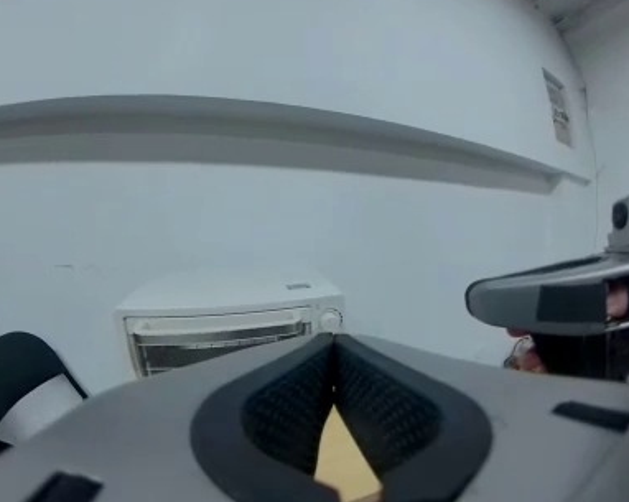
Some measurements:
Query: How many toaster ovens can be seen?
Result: There is one toaster oven.
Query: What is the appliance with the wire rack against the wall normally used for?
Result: It is normally used for toasting, baking or heating food.
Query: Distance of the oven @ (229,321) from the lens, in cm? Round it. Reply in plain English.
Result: It's about 43 cm away.
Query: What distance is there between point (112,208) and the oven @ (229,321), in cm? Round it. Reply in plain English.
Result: 60 cm
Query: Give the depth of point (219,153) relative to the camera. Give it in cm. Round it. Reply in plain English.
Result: 75 cm from the camera.
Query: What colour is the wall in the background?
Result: White
